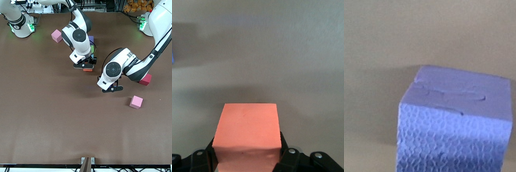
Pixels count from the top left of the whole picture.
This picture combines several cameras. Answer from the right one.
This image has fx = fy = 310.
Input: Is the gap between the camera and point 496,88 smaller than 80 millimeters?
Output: no
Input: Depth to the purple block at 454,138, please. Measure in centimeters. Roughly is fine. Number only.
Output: 16
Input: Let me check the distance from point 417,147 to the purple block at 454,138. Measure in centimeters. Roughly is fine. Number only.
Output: 2
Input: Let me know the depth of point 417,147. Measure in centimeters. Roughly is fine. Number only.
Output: 16
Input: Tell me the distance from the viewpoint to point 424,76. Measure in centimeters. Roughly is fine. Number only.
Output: 19
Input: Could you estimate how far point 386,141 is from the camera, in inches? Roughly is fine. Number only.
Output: 9
